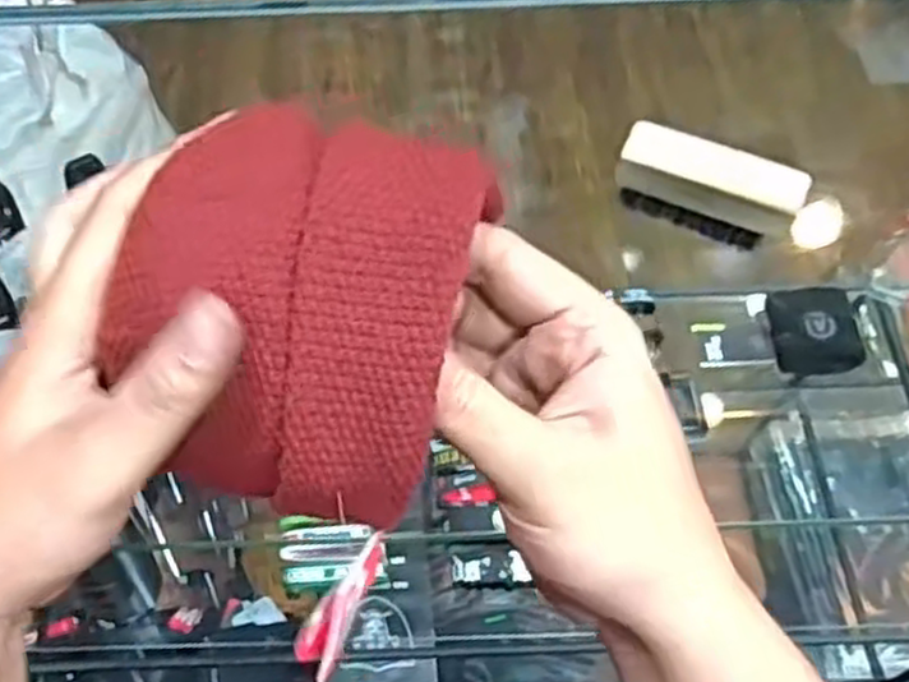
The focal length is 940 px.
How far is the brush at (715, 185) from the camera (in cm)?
52.3
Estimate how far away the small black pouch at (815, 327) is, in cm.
83.7
